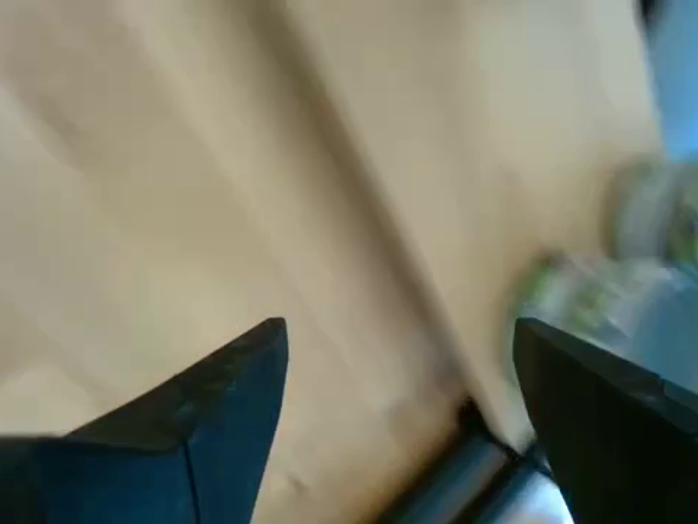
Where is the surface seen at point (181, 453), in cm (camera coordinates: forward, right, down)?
(6.0, -2.1, 2.4)

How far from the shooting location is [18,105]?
6.51 inches

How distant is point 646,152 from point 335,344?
8.61 inches

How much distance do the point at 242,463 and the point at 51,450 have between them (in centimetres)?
4.3

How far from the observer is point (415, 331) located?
26.8 centimetres

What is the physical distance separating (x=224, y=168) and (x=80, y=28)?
2.75 inches

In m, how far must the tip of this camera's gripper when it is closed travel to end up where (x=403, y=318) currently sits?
0.156

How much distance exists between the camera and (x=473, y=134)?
0.689 feet

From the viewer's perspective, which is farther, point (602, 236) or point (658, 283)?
point (602, 236)

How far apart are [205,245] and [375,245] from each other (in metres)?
0.087

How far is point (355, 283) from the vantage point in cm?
24.4

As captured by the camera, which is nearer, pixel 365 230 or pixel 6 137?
pixel 6 137

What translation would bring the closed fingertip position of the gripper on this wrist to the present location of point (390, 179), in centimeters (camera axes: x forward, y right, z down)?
(8.3, 0.4, -5.2)

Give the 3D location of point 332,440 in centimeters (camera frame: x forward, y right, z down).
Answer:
(25.1, -0.9, 9.5)

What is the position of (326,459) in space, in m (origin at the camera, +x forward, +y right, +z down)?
(0.252, -0.012, 0.105)

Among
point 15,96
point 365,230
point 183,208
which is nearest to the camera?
point 15,96

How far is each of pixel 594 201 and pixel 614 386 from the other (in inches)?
8.62

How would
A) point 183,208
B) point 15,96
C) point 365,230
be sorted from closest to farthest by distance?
point 15,96, point 183,208, point 365,230

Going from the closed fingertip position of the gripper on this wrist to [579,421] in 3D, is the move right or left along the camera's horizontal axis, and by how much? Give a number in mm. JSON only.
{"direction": "right", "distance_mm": 27}

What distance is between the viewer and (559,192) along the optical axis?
24.5 cm

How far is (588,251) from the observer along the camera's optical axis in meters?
0.267

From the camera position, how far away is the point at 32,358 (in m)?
0.179

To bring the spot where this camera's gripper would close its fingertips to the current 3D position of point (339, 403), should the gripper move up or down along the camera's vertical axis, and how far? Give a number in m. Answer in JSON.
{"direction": "down", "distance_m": 0.057}

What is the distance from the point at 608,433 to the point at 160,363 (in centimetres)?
17.7

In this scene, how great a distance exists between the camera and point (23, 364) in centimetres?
17.8

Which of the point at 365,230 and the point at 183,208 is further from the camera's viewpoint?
the point at 365,230

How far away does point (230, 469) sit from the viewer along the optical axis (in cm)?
7.4
